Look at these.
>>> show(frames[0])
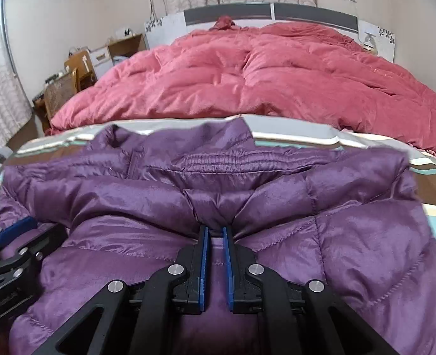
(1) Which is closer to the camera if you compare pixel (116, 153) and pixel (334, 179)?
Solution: Between pixel (334, 179) and pixel (116, 153), the nearer to the camera turns out to be pixel (334, 179).
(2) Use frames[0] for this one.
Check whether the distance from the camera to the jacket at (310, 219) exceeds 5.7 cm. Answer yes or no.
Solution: Yes
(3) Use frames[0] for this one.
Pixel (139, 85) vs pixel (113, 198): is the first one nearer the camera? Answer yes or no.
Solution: No
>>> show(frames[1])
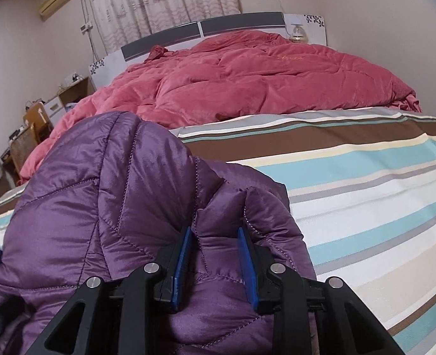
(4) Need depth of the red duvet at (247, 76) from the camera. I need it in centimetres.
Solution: Looking through the camera, the red duvet at (247, 76) is about 53.0 cm away.
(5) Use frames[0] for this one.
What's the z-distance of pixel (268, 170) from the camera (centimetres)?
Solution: The depth of pixel (268, 170) is 12.7 cm.
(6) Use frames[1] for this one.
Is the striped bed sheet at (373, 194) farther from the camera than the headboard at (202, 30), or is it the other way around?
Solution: Of the pair the striped bed sheet at (373, 194) and the headboard at (202, 30), the one farther out is the headboard.
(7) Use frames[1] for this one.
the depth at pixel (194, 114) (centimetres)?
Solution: Along the camera's viewing axis, pixel (194, 114) is 42.7 cm out.
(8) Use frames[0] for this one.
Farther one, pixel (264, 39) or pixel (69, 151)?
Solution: Out of pixel (264, 39) and pixel (69, 151), the one further from the camera is pixel (264, 39).
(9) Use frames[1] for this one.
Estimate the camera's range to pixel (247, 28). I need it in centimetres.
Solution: Pixel (247, 28) is at a depth of 165.4 cm.
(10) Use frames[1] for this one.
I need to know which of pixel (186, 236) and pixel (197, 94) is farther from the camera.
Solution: Comparing pixel (186, 236) with pixel (197, 94), the object at greater depth is pixel (197, 94).
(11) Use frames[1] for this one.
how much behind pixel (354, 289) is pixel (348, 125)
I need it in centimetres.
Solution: The range offset of pixel (348, 125) beyond pixel (354, 289) is 14.5 cm.
